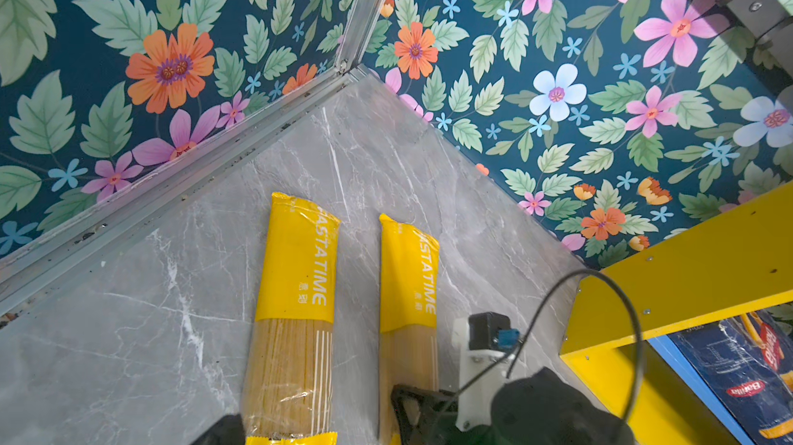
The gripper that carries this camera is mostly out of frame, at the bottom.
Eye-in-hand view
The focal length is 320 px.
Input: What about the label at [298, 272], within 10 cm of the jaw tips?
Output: Nope
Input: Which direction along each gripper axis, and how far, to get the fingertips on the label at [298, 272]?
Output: Left by 10.9 cm, then down by 8.7 cm, then forward by 24.0 cm
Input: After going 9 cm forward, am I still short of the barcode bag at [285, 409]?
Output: Yep
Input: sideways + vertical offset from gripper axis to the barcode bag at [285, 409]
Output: Left by 10.1 cm, then down by 15.6 cm
